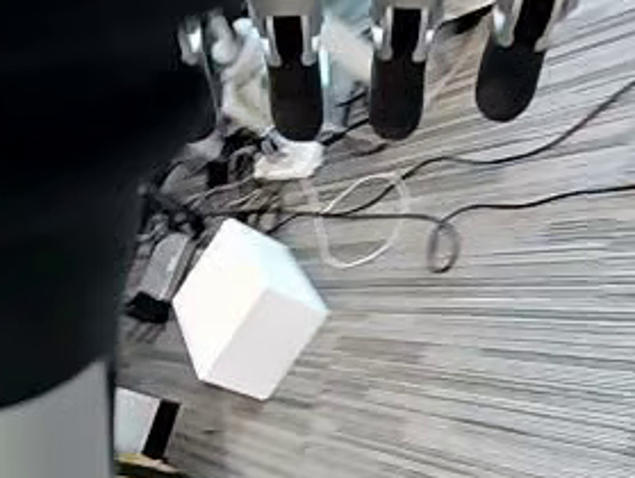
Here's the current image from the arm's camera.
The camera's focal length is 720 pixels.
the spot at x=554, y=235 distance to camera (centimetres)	91.6
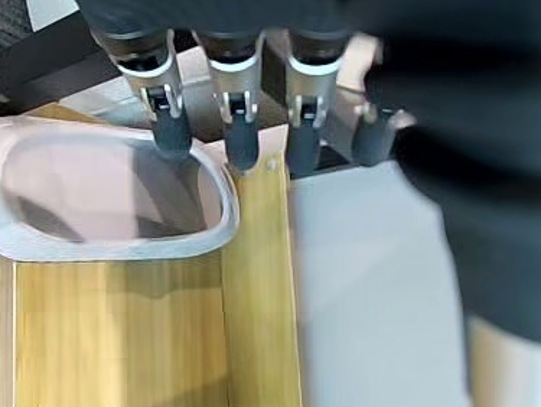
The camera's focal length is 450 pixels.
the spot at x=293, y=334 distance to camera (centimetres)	42.1
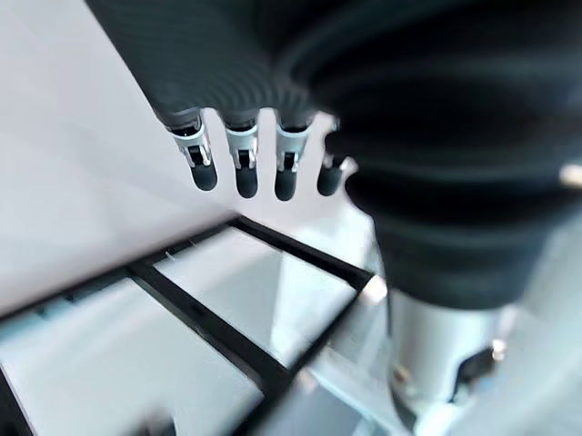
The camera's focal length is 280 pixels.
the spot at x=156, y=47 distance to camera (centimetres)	6.0
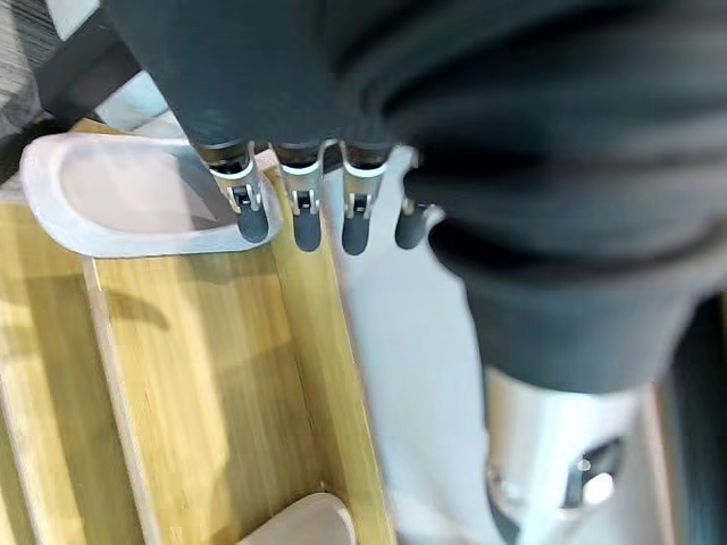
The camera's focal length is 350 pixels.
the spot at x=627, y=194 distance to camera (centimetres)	4.6
